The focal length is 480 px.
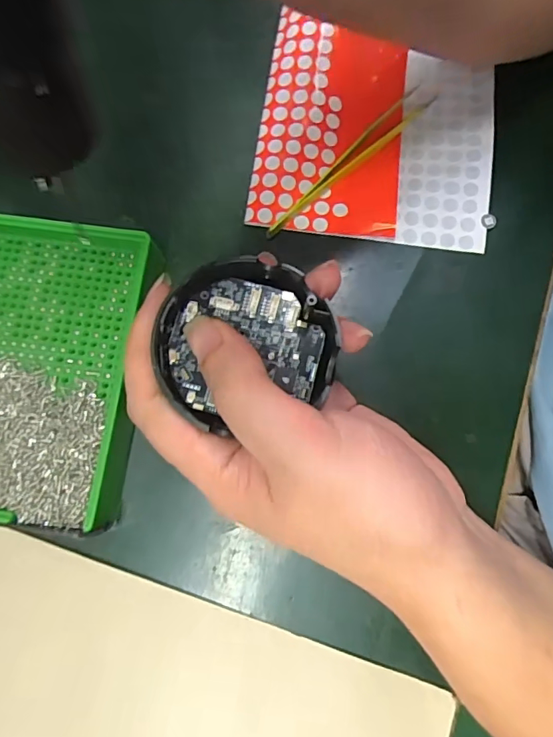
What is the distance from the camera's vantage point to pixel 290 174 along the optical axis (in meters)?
0.258

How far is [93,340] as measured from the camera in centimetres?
22.9

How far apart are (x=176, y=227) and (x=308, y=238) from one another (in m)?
0.071

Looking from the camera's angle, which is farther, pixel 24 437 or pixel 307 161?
pixel 307 161

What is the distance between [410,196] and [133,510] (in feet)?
0.711

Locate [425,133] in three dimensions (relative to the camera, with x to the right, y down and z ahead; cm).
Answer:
(8.3, -13.2, 27.1)

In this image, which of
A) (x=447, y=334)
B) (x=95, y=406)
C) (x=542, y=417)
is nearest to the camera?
(x=95, y=406)

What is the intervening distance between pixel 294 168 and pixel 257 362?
0.444ft

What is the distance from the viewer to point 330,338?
0.197 meters

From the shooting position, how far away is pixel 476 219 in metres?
0.258

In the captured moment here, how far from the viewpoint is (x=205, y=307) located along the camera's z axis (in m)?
0.198

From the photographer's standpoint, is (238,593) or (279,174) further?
(279,174)

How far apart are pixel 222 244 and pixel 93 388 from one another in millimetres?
101

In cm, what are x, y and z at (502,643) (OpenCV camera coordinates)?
(7.6, 9.2, 16.1)

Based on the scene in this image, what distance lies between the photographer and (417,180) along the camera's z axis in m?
0.263

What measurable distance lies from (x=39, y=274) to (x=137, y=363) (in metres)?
0.088

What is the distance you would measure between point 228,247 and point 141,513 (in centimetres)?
14.3

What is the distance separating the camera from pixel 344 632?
21.9 cm

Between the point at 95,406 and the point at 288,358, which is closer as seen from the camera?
the point at 288,358

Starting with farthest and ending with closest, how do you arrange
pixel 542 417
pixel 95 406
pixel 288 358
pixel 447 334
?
pixel 542 417
pixel 447 334
pixel 95 406
pixel 288 358

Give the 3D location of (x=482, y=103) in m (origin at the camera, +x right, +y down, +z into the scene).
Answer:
(0.115, -0.148, 0.269)

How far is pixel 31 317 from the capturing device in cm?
23.1

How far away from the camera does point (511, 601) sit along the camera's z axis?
0.167m
